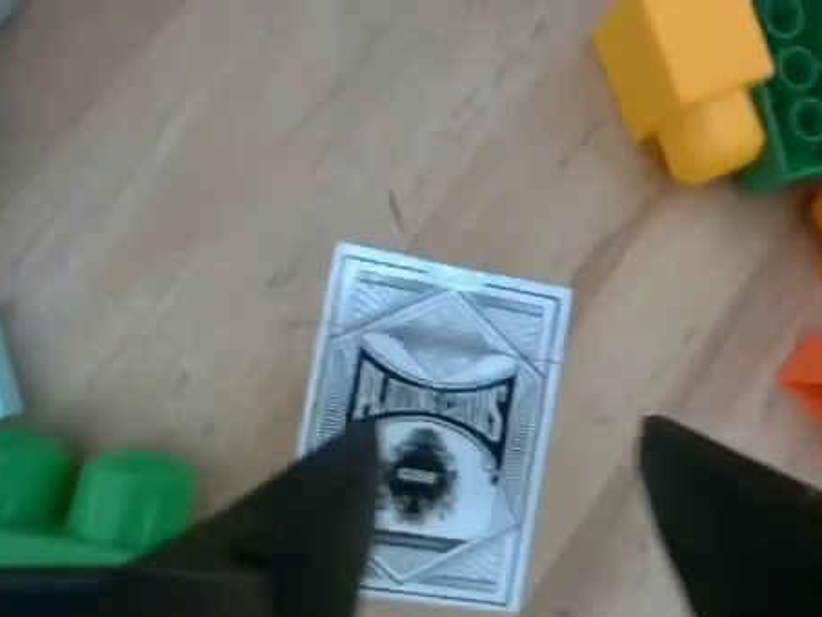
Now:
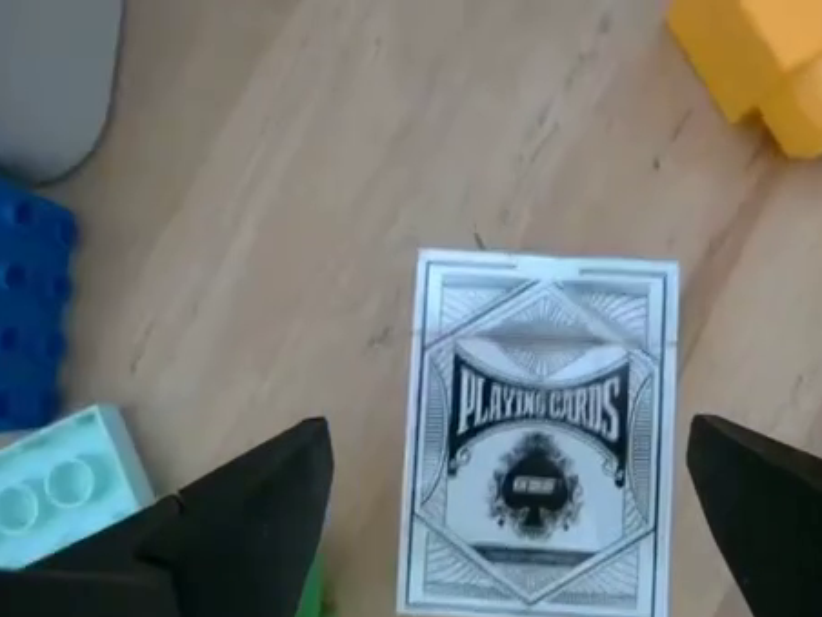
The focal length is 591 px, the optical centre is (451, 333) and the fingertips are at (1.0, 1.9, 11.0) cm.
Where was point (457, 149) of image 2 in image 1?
[385, 114]
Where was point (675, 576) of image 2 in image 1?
[532, 566]
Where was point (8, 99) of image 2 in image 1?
out of view
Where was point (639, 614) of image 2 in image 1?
[496, 598]
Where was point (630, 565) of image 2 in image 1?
[494, 554]
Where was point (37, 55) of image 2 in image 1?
out of view
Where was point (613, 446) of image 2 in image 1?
[493, 447]
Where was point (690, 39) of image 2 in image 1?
[609, 57]
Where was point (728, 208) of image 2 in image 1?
[618, 216]
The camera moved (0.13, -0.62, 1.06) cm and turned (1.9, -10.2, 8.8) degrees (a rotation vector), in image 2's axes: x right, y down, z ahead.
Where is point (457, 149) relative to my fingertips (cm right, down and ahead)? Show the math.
Same point in image 1: (385, 114)
Lens distortion: small
Without the rotation = (385, 114) rotated by (-1.9, 10.2, -8.8) degrees = (460, 142)
Parallax in y = 142 − 149 = -7 px, too small to triangulate
Estimated depth ≈ 16.9 cm
Right of the camera = (x − centre x) × depth ÷ focal length = (457 − 451) × 16.9 ÷ 591 = 0.2 cm
Down from the camera = (y − centre y) × depth ÷ focal length = (149 − 333) × 16.9 ÷ 591 = -5.3 cm
From the fingertips = (right, down, depth) − fingertips = (0.2, -5.3, 16.9) − (1.0, 1.9, 11.0) = (-0.8, -7.2, 5.9) cm
Between the fingers? no
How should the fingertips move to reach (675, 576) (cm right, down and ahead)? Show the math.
Same point in image 1: (532, 566)
Lens distortion: small
Without the rotation = (532, 566) rotated by (-1.9, 10.2, -8.8) degrees = (684, 576)
Parallax in x = 684 − 675 = 9 px, too small to triangulate
Estimated depth ≈ 16.0 cm
Right of the camera = (x − centre x) × depth ÷ focal length = (675 − 451) × 16.0 ÷ 591 = 6.1 cm
Down from the camera = (y − centre y) × depth ÷ focal length = (576 − 333) × 16.0 ÷ 591 = 6.6 cm
From the fingertips = (right, down, depth) − fingertips = (6.1, 6.6, 16.0) − (1.0, 1.9, 11.0) = (5.1, 4.7, 5.0) cm
Between the fingers? no
